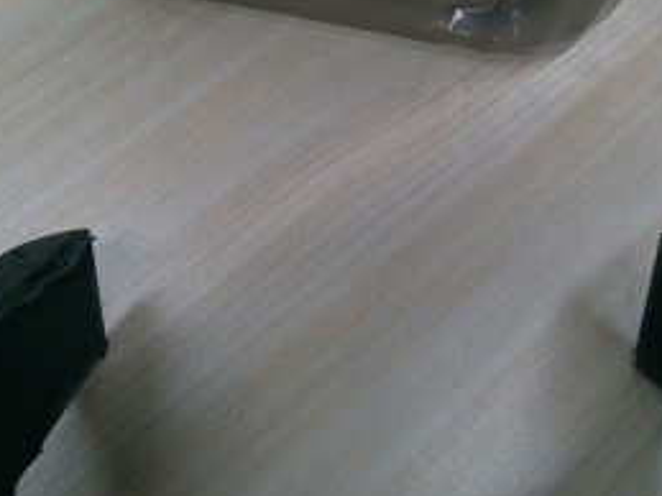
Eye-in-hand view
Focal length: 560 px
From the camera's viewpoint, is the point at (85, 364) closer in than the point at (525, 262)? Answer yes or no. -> Yes.
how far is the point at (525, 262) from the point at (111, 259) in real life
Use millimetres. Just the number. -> 81
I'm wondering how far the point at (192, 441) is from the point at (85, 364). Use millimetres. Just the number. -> 23
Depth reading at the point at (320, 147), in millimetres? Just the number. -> 119
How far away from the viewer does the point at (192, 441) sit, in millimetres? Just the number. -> 95
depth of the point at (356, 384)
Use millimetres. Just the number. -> 100
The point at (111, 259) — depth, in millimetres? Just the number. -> 107
